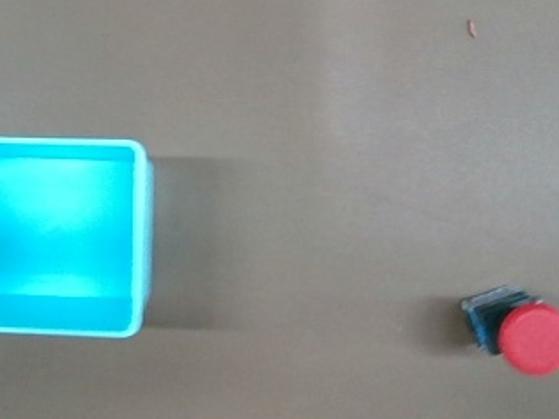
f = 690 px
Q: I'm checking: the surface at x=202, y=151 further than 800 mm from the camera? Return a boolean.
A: false
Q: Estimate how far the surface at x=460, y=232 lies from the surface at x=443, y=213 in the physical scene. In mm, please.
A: 17 mm
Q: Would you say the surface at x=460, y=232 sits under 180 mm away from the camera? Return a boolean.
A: false
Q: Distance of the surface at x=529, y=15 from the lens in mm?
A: 439 mm
